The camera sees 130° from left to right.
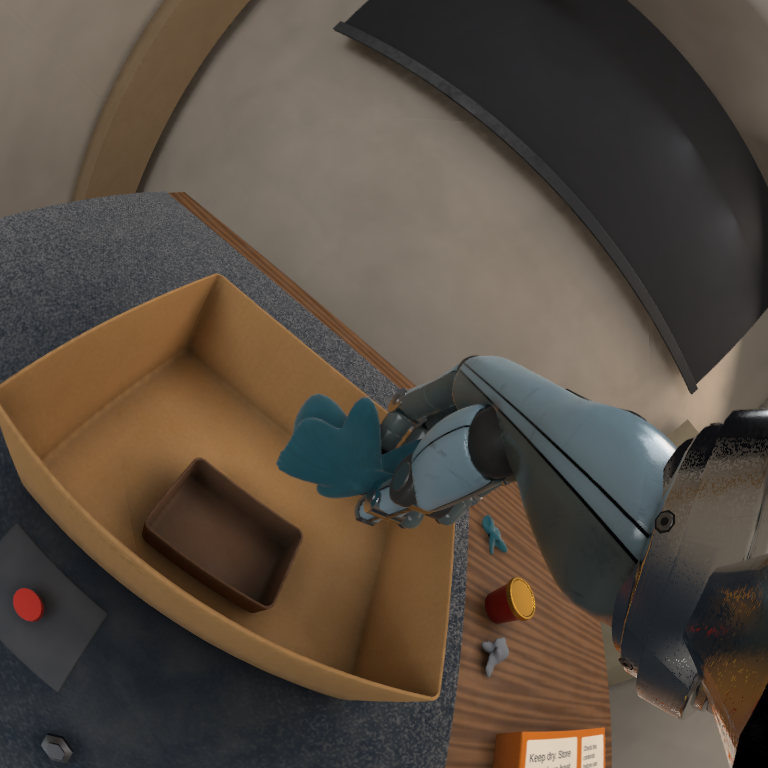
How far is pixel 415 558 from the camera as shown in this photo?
36.3cm

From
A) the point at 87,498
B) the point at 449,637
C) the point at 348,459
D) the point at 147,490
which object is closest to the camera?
the point at 348,459

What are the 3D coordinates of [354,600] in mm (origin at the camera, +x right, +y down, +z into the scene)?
(-36, 263, 354)

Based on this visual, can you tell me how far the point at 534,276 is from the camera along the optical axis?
1.17 meters

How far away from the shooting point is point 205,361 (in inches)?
17.01

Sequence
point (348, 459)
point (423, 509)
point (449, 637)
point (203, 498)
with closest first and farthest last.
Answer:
point (423, 509) → point (348, 459) → point (203, 498) → point (449, 637)

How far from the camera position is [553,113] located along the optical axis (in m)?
0.79

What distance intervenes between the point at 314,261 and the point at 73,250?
1021mm

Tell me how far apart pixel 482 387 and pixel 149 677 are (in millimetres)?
346

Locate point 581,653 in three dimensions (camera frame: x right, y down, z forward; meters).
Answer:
(0.487, 0.665, 0.547)

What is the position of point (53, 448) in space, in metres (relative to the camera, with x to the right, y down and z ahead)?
(-0.327, 0.064, 0.218)

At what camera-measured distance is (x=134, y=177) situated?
111.7 cm

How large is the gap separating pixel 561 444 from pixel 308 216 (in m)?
1.39

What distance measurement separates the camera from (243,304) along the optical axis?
0.38m

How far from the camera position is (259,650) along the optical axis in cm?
17.3

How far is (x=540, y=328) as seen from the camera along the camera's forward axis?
1256 millimetres

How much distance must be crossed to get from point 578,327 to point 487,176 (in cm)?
69.3

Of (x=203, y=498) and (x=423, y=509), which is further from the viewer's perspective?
(x=203, y=498)

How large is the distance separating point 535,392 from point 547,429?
21 millimetres

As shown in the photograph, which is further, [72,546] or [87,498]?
[87,498]

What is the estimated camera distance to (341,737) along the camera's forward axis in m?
0.21

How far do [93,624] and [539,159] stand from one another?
140.2cm

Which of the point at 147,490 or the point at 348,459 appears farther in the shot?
the point at 147,490
